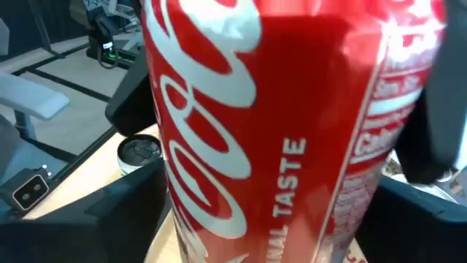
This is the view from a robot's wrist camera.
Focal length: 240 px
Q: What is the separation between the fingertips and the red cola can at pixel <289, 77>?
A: 7.2cm
